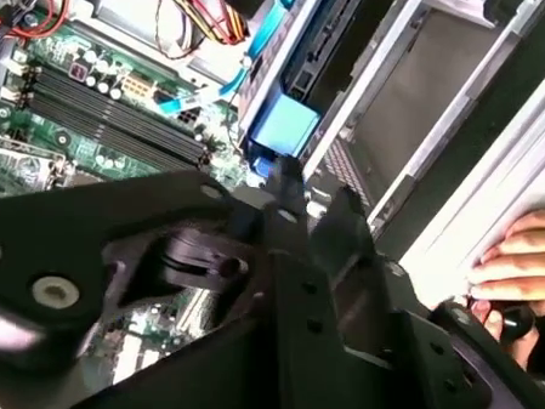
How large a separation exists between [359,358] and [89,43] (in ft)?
1.056

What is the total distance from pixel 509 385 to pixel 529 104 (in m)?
0.361

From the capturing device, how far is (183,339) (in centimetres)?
47.0

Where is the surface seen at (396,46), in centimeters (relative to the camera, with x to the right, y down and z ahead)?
(9.3, -11.7, 36.2)

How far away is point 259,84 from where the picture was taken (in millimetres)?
241

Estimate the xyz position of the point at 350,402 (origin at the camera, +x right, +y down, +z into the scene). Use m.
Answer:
(0.012, 0.030, 0.070)

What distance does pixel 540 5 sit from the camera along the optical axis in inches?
7.83

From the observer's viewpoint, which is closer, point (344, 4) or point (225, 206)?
point (225, 206)

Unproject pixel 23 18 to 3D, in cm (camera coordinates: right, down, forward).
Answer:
(-16.6, -12.4, 33.0)

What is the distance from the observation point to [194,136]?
37.3 cm

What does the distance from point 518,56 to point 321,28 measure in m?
0.086

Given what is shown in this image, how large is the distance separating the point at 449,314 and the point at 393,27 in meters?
0.145

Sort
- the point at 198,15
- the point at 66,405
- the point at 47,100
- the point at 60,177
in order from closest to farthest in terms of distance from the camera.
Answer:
the point at 66,405
the point at 198,15
the point at 47,100
the point at 60,177

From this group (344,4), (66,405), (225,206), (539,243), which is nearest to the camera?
(66,405)

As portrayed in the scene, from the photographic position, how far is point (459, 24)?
0.280 meters

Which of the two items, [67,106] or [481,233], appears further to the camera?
[481,233]

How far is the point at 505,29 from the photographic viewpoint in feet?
0.669

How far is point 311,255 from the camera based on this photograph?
11.1cm

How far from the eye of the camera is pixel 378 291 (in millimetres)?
116

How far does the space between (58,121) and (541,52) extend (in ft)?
1.029

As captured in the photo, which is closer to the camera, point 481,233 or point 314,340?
point 314,340

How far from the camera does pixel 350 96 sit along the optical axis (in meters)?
0.228

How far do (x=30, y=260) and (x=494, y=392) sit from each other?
0.096m
